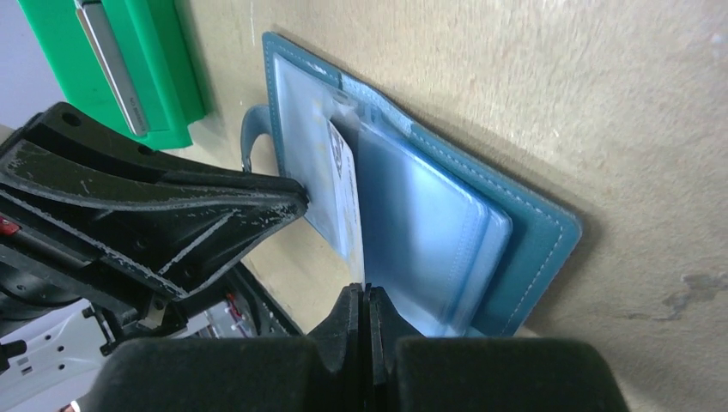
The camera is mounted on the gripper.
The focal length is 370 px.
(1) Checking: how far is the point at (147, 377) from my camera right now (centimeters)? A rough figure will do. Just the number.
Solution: 3
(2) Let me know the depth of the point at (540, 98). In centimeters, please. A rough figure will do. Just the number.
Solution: 9
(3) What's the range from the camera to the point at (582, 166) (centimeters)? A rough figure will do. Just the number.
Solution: 9
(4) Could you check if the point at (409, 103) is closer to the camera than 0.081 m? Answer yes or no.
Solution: No
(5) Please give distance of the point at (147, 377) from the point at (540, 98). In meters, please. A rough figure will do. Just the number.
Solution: 0.10
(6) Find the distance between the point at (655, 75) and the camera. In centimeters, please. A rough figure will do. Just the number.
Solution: 7
